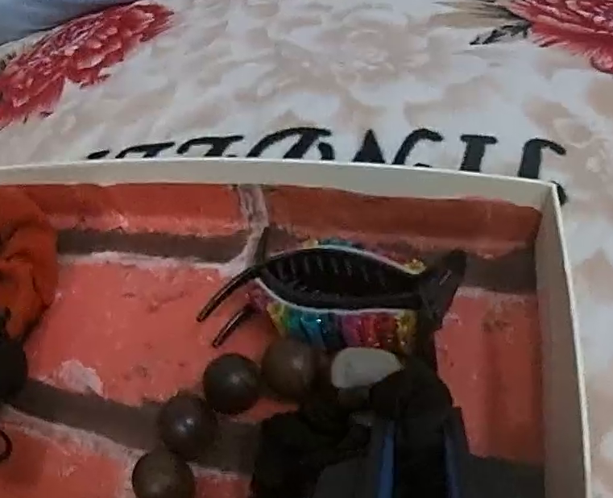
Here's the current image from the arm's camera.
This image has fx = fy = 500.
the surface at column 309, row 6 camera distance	16.2 in
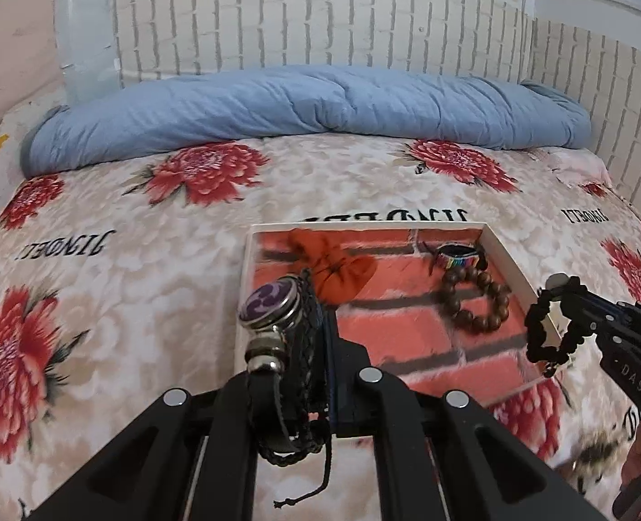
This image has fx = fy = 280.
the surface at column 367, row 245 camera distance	14.0 in
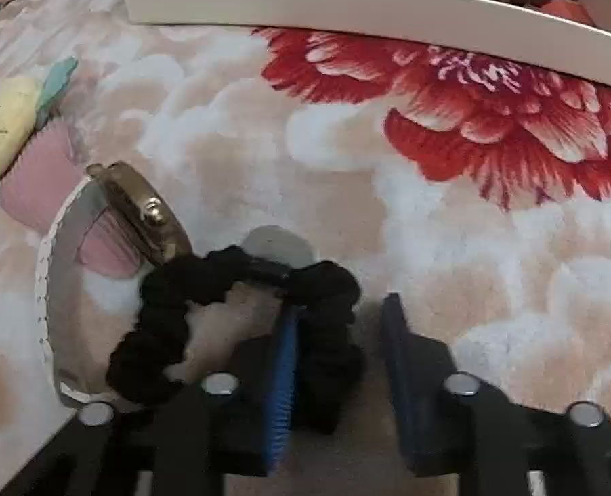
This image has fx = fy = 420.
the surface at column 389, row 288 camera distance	5.3 in
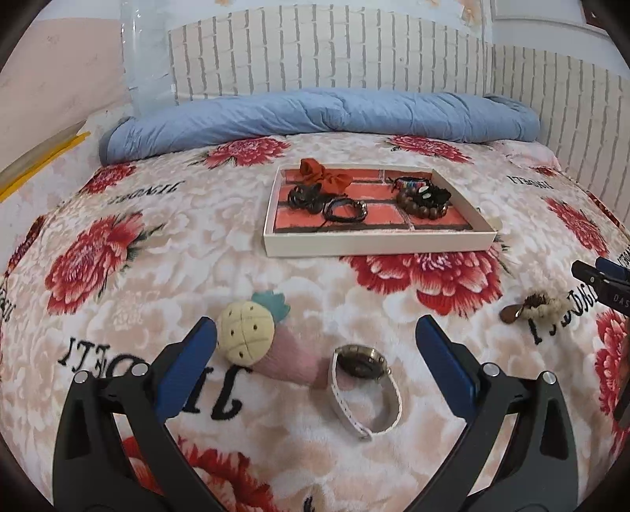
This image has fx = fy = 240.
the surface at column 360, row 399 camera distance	6.7 in
